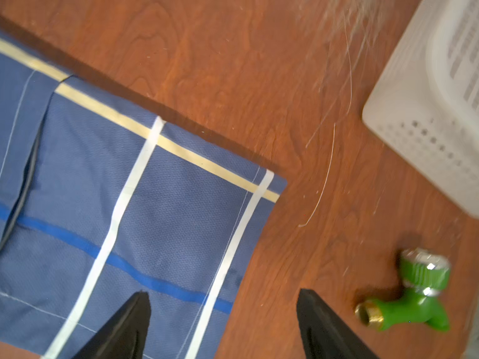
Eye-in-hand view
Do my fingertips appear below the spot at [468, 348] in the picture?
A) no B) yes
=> A)
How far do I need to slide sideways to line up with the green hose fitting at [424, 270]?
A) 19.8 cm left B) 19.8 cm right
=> B)
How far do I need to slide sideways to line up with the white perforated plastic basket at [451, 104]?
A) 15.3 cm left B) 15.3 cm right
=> B)
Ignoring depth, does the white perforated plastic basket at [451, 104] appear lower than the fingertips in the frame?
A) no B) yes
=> A)
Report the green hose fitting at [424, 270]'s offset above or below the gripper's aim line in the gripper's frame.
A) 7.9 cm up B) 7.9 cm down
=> B)
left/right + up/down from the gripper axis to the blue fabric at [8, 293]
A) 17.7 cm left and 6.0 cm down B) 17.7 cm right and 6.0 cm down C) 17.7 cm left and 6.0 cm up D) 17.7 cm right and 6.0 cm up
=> A)
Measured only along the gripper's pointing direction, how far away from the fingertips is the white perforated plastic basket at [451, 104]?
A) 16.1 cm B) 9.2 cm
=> B)
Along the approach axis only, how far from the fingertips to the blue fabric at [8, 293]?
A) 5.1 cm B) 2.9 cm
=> A)
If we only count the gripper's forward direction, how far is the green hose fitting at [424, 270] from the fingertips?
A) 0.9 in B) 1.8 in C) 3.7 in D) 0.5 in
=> C)
